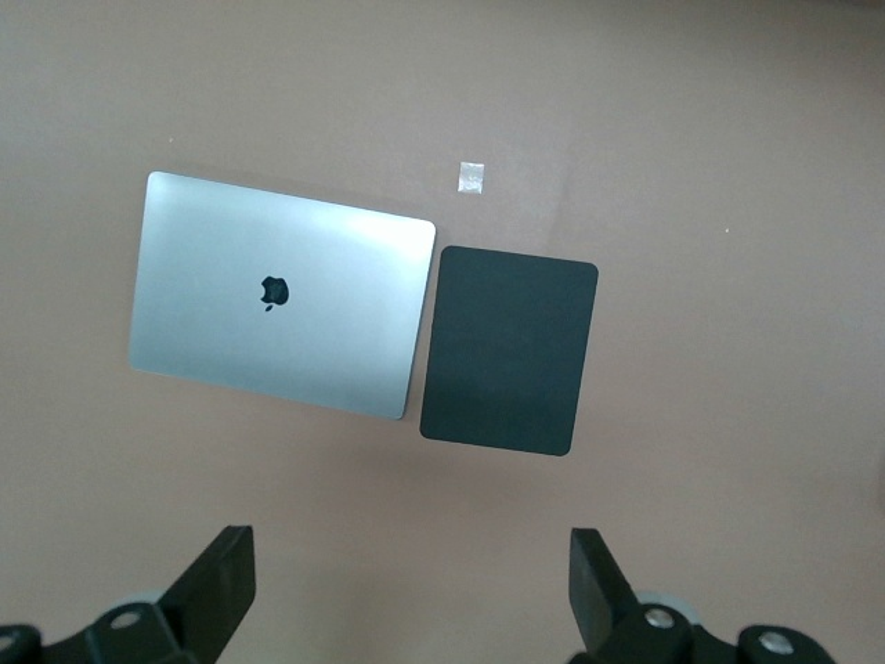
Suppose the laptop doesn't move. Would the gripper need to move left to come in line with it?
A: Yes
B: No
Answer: A
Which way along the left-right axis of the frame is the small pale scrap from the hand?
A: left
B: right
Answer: B
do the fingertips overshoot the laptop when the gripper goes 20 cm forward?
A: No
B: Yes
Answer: A
